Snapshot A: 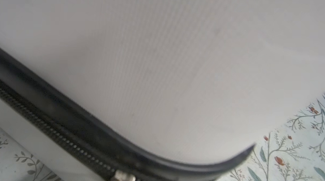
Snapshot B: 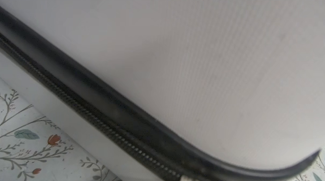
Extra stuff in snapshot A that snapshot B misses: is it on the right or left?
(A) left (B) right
(B) right
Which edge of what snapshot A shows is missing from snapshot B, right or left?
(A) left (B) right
(B) right
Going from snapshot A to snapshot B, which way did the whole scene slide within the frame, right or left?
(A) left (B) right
(B) right
